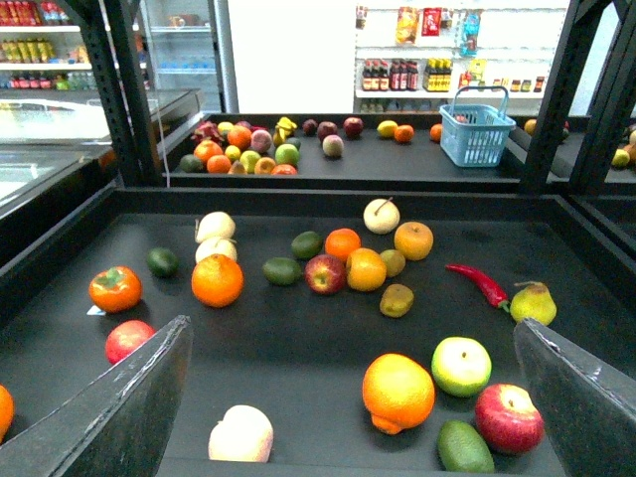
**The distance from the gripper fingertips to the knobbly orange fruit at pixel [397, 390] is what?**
Looks like 44.6 cm.

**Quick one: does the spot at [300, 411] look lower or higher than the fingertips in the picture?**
In the picture, the spot at [300, 411] appears lower than the fingertips.

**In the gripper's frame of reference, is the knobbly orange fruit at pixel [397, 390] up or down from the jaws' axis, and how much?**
The gripper should go 34.5 cm down.

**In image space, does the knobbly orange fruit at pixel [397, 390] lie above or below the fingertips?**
In the picture, the knobbly orange fruit at pixel [397, 390] is below the fingertips.

